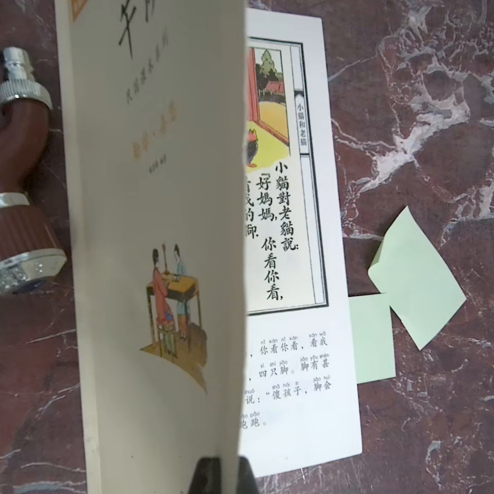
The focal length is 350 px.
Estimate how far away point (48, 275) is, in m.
0.156
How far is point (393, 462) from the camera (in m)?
0.225
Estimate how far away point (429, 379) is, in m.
0.235
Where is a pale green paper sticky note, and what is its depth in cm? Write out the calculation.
Position in the image: (409, 273)
Edges: (384, 236), (444, 324)
Span in the image = sqrt((444 - 384)^2 + (324 - 236)^2) = 107 px
Physical span ≈ 7.2 cm
Distance = focal length * physical span / span in the image = 350 * 7.2 / 107 = 23.6 cm
